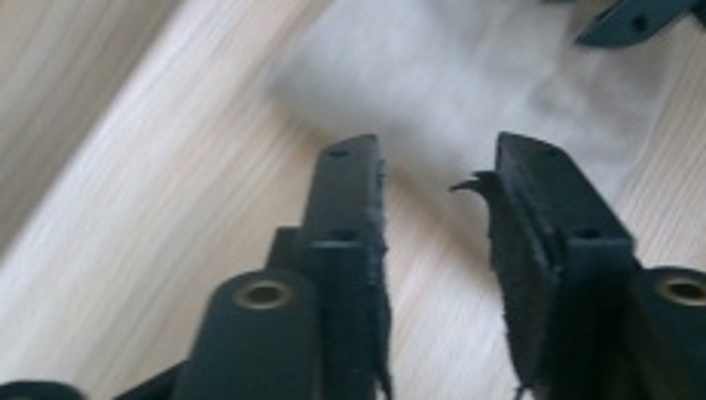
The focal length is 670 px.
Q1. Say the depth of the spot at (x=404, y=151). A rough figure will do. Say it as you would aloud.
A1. twelve centimetres

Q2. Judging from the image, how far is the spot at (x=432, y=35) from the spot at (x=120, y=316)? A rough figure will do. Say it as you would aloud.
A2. ten centimetres

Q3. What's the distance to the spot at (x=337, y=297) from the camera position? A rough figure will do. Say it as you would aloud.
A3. seven centimetres

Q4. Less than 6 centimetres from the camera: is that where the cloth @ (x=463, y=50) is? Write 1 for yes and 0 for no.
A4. 0

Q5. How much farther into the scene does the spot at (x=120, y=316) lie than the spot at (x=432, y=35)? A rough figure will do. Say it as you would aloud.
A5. four centimetres

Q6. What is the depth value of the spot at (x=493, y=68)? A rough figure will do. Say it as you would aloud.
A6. twelve centimetres

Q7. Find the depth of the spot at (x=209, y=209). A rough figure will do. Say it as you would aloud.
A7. seventeen centimetres

